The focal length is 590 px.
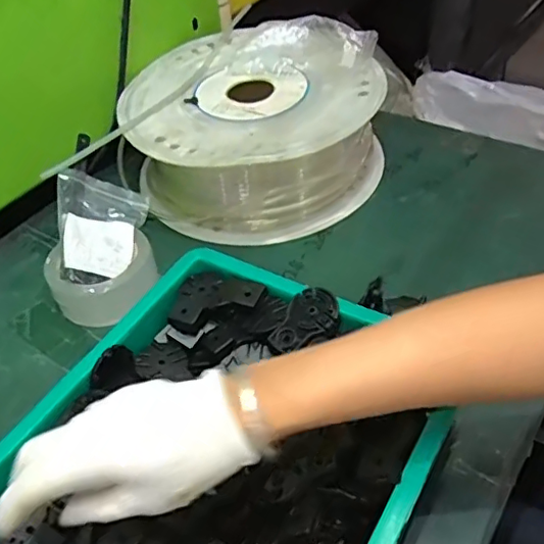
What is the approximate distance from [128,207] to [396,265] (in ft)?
0.97

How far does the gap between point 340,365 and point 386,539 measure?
11.4 cm

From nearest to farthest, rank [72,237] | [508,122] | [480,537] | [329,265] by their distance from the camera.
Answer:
[480,537], [72,237], [329,265], [508,122]

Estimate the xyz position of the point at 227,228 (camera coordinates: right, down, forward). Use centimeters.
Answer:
(-5.1, -5.0, 67.0)

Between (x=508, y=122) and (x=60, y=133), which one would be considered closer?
(x=60, y=133)

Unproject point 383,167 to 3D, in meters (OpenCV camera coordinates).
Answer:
(0.140, -0.131, 0.743)

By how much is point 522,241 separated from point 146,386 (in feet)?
1.46

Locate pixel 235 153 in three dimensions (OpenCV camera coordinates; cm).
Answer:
(-3.7, -11.9, 59.3)

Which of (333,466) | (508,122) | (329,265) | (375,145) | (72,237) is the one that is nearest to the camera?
(333,466)

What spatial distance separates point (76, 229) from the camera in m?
0.58

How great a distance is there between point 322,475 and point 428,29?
1625 mm

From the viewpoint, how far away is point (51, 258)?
589mm

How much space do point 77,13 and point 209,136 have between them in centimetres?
20.5

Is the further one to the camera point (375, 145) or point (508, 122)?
point (508, 122)

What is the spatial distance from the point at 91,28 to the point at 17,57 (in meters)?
0.10

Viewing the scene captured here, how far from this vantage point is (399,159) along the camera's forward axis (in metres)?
0.74

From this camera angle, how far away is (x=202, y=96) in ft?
2.23

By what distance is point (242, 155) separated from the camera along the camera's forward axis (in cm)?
58.7

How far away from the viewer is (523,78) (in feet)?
6.72

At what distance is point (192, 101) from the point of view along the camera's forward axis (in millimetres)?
678

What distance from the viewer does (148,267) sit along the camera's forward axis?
0.61 metres

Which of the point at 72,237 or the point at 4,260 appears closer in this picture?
the point at 72,237

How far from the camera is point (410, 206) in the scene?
676mm
